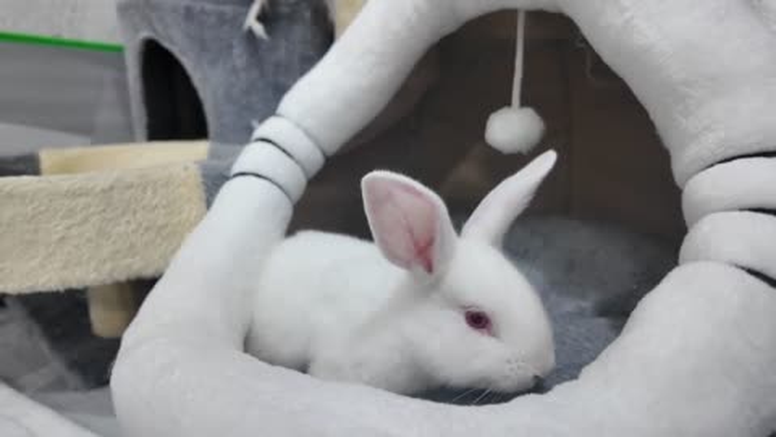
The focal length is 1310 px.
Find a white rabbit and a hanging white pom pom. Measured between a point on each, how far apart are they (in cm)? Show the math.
White rabbit: at (408, 295), depth ≈ 79.7 cm
Hanging white pom pom: at (516, 117), depth ≈ 88.2 cm
Offset across the image ≈ 13.7 cm
Depth offset = 88.2 − 79.7 = 8.5 cm
Distance = √(offset across the image² + depth offset²) = √(13.7² + 8.5²) = 16.1 cm
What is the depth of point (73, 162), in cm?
97.1
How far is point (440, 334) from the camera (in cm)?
77.8
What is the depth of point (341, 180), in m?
1.004
